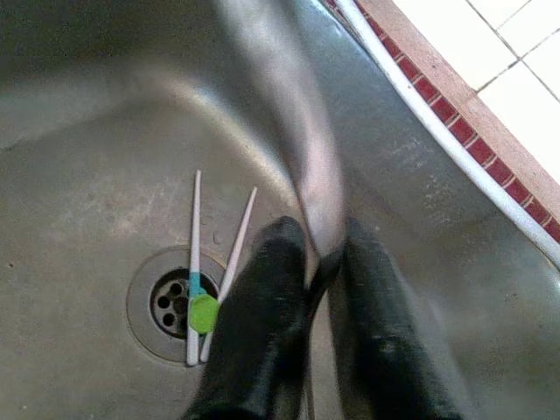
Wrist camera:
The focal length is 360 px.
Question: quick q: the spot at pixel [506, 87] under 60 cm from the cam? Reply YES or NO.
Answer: YES

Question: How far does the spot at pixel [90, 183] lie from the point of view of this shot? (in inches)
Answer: 9.9 in

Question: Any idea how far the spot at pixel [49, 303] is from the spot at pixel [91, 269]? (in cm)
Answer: 3.0 cm

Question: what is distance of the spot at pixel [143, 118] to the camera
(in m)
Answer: 0.298 m

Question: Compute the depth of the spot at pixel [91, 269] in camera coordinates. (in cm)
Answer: 23.0 cm

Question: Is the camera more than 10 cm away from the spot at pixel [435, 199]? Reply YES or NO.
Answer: YES

